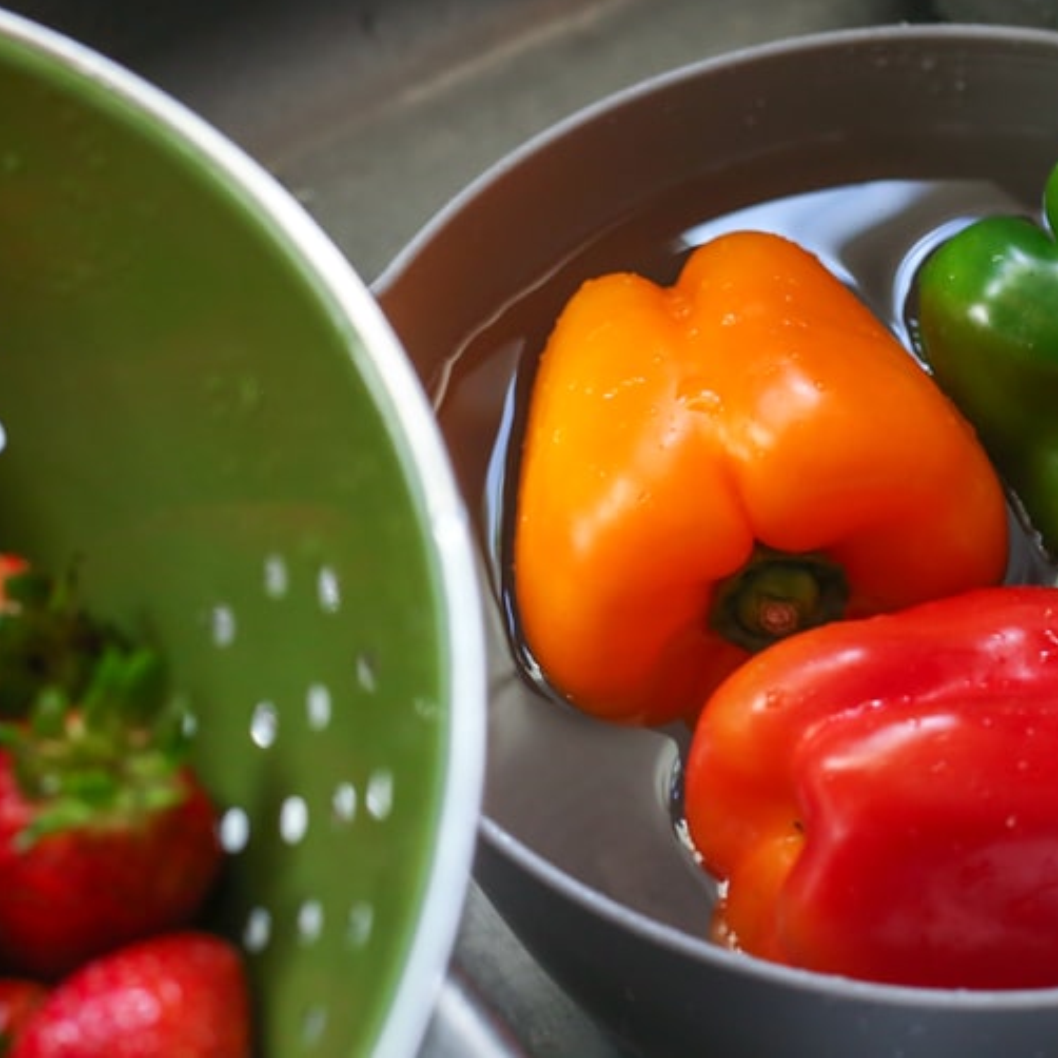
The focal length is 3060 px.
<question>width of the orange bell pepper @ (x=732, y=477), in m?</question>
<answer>0.074m.</answer>
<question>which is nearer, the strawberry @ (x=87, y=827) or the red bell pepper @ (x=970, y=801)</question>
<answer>The strawberry.</answer>
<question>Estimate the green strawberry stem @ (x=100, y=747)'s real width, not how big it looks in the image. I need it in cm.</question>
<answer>2.6cm.</answer>
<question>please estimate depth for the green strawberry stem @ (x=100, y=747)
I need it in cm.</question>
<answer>39.3cm.</answer>
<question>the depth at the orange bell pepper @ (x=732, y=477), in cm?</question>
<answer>47.7cm.</answer>
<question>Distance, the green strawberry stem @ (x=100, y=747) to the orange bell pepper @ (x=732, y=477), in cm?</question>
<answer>12.1cm.</answer>
